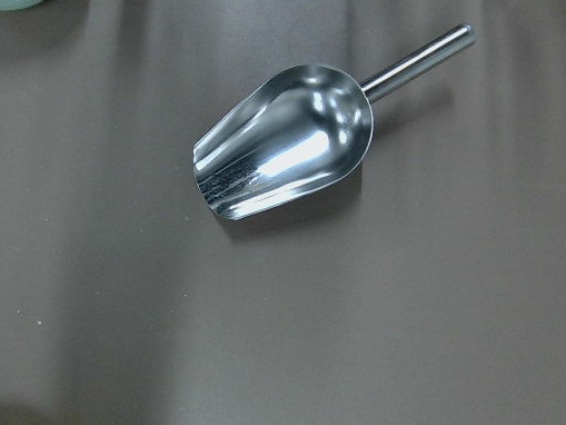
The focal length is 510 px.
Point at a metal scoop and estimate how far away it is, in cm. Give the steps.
Location: (299, 132)
Edge pixels: (196, 183), (456, 53)
Apparent span = √((456 - 196)² + (183 - 53)²) = 291 px
True span ≈ 22.3 cm
Depth = focal length × true span / apparent span = 510 × 22.3 / 291 = 39.1 cm
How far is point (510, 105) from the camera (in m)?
0.43
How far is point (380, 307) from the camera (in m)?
0.41
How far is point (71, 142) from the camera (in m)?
0.43
